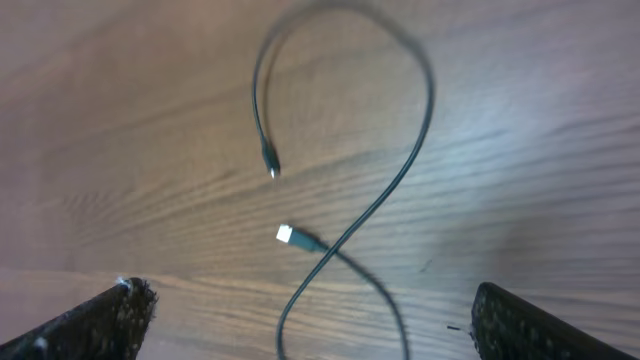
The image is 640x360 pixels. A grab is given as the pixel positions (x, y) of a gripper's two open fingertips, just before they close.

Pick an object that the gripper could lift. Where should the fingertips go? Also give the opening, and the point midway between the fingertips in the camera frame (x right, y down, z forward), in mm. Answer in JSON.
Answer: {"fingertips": [[256, 150], [280, 139]], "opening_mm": 31, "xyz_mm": [-51, -34, 340]}

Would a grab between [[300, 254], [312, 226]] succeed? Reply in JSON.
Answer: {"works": true}

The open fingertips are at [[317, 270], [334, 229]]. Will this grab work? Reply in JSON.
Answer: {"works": false, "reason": "slips"}

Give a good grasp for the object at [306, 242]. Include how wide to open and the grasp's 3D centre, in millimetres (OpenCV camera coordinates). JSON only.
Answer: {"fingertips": [[298, 255], [309, 221]], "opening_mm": 35, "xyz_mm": [-12, 58, 314]}

